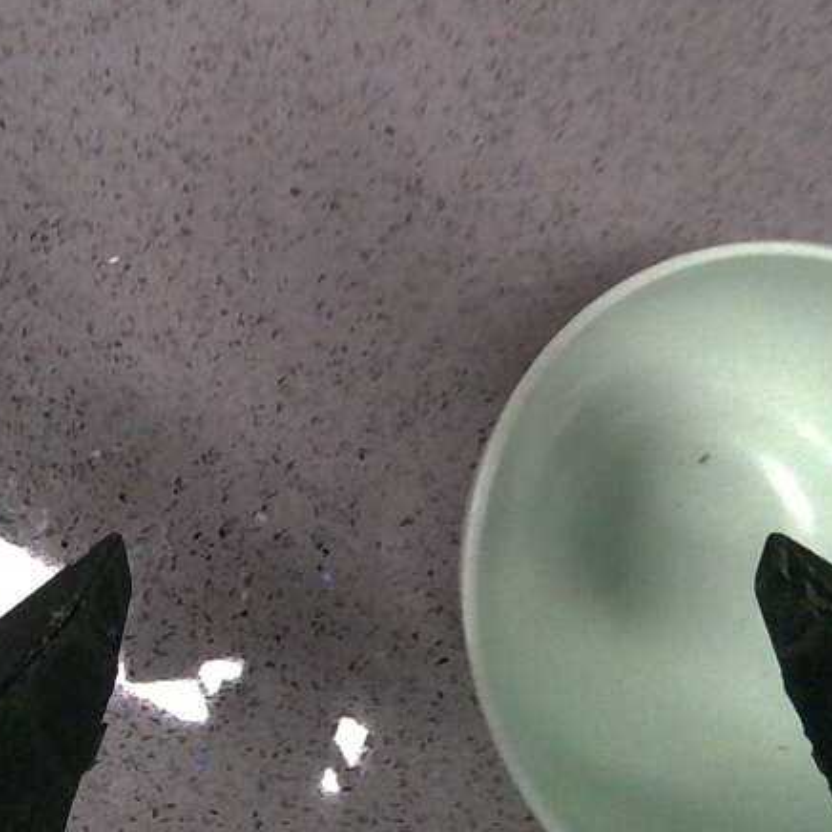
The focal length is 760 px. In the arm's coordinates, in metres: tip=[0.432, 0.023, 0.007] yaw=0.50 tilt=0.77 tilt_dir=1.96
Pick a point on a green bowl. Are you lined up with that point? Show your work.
Green bowl: at (750, 392)
Where the gripper would land if it went straight down: (355, 560)
Error right in the picture: about 0.092 m
Error up in the picture: about 0.040 m
Picture right, in the arm's axes = (cos(yaw), sin(yaw)) = (cos(0.50), sin(0.50)) = (0.878, 0.479)
Picture up, in the arm's axes = (-sin(yaw), cos(yaw)) = (-0.479, 0.878)
Move = error right * picture right + error up * picture up = 0.092 * (0.878, 0.479) + 0.040 * (-0.479, 0.878) = (0.062, 0.079) m
Target = tip + move = (0.432, 0.023) + (0.062, 0.079) = (0.494, 0.102) m
Length of the move = sqrt(0.062^2 + 0.079^2) = 0.100 m
Lined up (within 0.02 m)? 0.100 >= 0.02, so no
